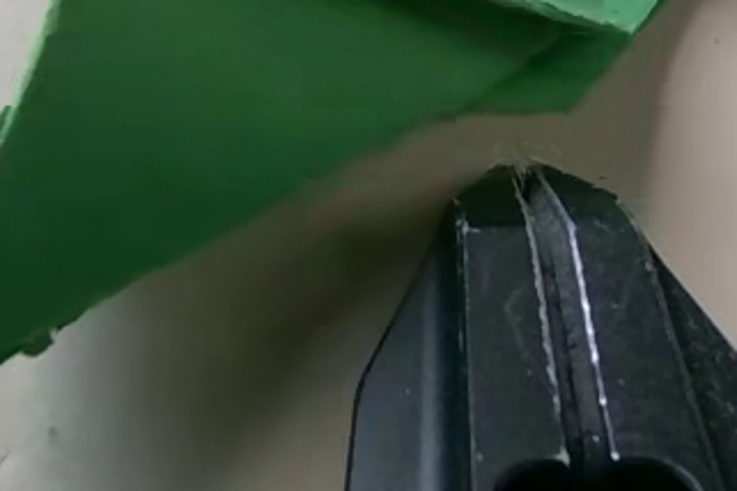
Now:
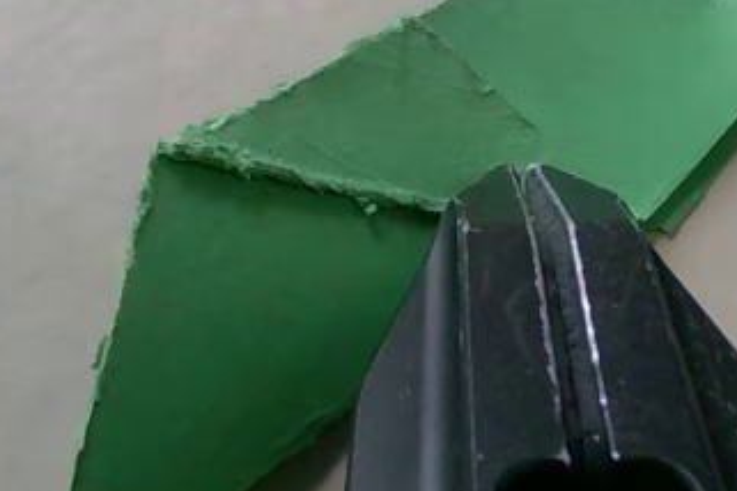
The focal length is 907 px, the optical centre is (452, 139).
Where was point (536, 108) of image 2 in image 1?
moved
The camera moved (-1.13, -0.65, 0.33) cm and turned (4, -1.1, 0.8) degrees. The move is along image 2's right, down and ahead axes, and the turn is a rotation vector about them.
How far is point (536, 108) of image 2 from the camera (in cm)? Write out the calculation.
Same point in image 1: it moved, so can't triangulate
Depth by eye ~ 11.3 cm
